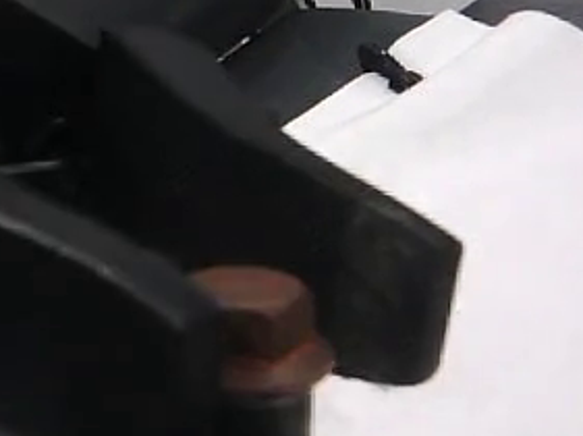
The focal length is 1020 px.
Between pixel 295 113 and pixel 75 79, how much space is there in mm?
1240

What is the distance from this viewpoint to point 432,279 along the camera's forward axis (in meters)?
0.129

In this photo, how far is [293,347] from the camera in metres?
0.102

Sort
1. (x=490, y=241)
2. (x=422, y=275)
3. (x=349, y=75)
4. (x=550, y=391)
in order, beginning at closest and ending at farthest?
(x=422, y=275) < (x=550, y=391) < (x=490, y=241) < (x=349, y=75)

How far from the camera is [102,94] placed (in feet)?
0.532

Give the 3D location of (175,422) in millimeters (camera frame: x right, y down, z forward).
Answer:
(-11, 19, 92)

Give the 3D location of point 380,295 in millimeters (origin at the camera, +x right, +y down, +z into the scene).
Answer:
(12, 10, 133)

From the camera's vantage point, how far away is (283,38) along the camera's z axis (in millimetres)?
1616

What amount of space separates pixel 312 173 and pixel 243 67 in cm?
147.7

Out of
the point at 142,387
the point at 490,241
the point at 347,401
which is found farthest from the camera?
the point at 490,241

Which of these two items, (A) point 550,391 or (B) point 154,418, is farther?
(A) point 550,391

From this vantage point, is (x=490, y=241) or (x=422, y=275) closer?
(x=422, y=275)

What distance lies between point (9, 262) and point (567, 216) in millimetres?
504

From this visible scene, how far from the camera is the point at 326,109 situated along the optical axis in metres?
0.757

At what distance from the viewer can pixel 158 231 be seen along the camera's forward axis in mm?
156

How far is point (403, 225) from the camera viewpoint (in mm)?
130

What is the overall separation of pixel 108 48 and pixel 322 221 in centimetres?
4.9

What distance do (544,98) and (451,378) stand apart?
23.4cm

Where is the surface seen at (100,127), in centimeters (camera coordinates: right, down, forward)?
(-3.1, -1.5, 16.3)

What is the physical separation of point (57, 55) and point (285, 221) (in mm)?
56

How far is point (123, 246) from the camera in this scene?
9.8 cm

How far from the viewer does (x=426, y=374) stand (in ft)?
0.438

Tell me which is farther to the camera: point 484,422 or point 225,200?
point 484,422
